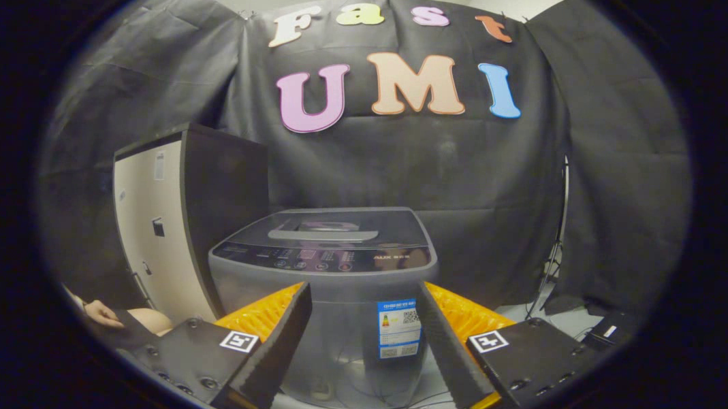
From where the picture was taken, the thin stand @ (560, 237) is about 77.0 cm away.
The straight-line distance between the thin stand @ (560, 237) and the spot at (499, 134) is 68.3 cm.
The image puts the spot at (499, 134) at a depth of 67.5 cm.
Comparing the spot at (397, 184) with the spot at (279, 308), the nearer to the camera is the spot at (279, 308).
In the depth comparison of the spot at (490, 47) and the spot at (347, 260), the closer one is the spot at (347, 260).
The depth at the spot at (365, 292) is 26.9 cm.
